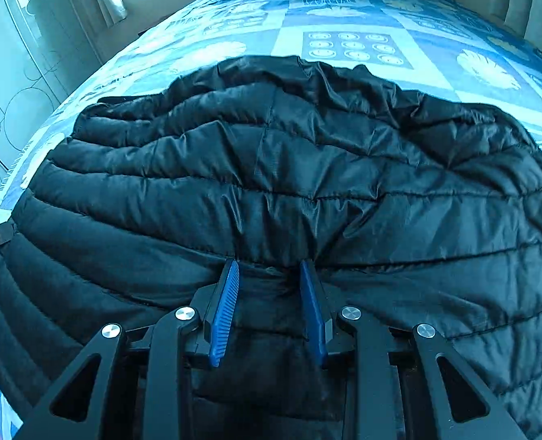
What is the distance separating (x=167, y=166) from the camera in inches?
5.38

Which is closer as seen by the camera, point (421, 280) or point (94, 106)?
point (421, 280)

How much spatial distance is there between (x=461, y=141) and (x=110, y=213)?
236 mm

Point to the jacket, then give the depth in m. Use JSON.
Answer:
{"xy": [310, 170], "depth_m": 0.124}

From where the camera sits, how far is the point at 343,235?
11.8 centimetres

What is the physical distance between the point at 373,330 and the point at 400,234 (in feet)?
0.209

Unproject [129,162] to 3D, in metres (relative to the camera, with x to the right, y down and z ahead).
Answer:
(-0.095, -0.037, 0.145)

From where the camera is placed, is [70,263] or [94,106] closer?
[70,263]

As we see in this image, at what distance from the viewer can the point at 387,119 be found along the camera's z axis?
14.0 centimetres

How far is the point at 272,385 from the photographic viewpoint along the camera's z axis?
97 mm

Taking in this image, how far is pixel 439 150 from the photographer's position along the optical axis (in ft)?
0.431

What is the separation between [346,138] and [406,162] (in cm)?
4.1

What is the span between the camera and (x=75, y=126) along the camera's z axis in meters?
0.180

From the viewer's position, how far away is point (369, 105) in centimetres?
14.1

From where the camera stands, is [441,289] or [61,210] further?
[61,210]

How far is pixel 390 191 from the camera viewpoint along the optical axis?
4.80 inches

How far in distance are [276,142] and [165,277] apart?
0.091 m

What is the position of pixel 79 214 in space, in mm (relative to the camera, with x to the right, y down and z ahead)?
(-135, -2, 137)
